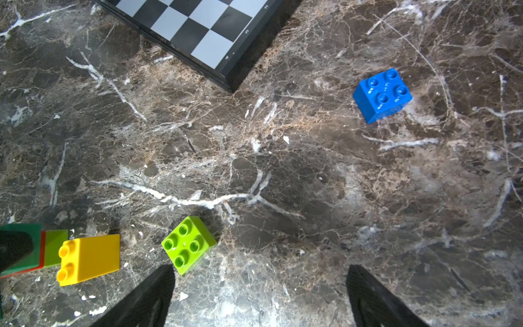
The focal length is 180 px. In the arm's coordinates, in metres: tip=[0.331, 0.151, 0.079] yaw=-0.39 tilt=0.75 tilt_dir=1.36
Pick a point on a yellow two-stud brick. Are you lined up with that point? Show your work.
Yellow two-stud brick: pixel (90, 256)
Spot straight below the gripper: (273, 252)
Gap right in the image ~ -0.152 m
Gap up in the image ~ -0.003 m
Image right, in the arm's axes = (cos(yaw), sin(yaw)) = (cos(-0.39), sin(-0.39)) = (0.925, -0.380)
Image up, in the arm's axes = (-sin(yaw), cos(yaw)) = (0.380, 0.925)
Move = gap right * image right + gap up * image up = -0.152 * (0.925, -0.380) + (-0.003) * (0.380, 0.925) = (-0.142, 0.055) m
New position = tip + move = (0.331, 0.151) + (-0.142, 0.055) = (0.189, 0.206) m
Length of the move = sqrt((-0.142)**2 + 0.055**2) = 0.152 m
Lined up (within 0.02 m)? 0.152 >= 0.02, so no
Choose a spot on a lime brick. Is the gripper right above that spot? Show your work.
Lime brick: pixel (188, 244)
Spot straight below the gripper: (273, 252)
Gap right in the image ~ -0.070 m
Gap up in the image ~ 0.007 m
Image right, in the arm's axes = (cos(yaw), sin(yaw)) = (cos(-0.39), sin(-0.39)) = (0.925, -0.380)
Image up, in the arm's axes = (-sin(yaw), cos(yaw)) = (0.380, 0.925)
Move = gap right * image right + gap up * image up = -0.070 * (0.925, -0.380) + 0.007 * (0.380, 0.925) = (-0.062, 0.033) m
New position = tip + move = (0.331, 0.151) + (-0.062, 0.033) = (0.269, 0.184) m
Length of the move = sqrt((-0.062)**2 + 0.033**2) = 0.070 m
Lined up (within 0.02 m)? 0.070 >= 0.02, so no
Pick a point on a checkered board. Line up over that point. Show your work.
Checkered board: pixel (204, 29)
Spot straight below the gripper: (273, 252)
Gap right in the image ~ -0.065 m
Gap up in the image ~ 0.203 m
Image right, in the arm's axes = (cos(yaw), sin(yaw)) = (cos(-0.39), sin(-0.39)) = (0.925, -0.380)
Image up, in the arm's axes = (-sin(yaw), cos(yaw)) = (0.380, 0.925)
Move = gap right * image right + gap up * image up = -0.065 * (0.925, -0.380) + 0.203 * (0.380, 0.925) = (0.017, 0.212) m
New position = tip + move = (0.331, 0.151) + (0.017, 0.212) = (0.348, 0.363) m
Length of the move = sqrt(0.017**2 + 0.212**2) = 0.213 m
Lined up before the move (within 0.02 m)? 0.213 >= 0.02, so no
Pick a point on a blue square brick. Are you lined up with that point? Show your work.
Blue square brick: pixel (382, 96)
Spot straight below the gripper: (273, 252)
Gap right in the image ~ 0.096 m
Gap up in the image ~ 0.121 m
Image right, in the arm's axes = (cos(yaw), sin(yaw)) = (cos(-0.39), sin(-0.39)) = (0.925, -0.380)
Image up, in the arm's axes = (-sin(yaw), cos(yaw)) = (0.380, 0.925)
Move = gap right * image right + gap up * image up = 0.096 * (0.925, -0.380) + 0.121 * (0.380, 0.925) = (0.135, 0.075) m
New position = tip + move = (0.331, 0.151) + (0.135, 0.075) = (0.466, 0.226) m
Length of the move = sqrt(0.135**2 + 0.075**2) = 0.154 m
Lined up (within 0.02 m)? 0.154 >= 0.02, so no
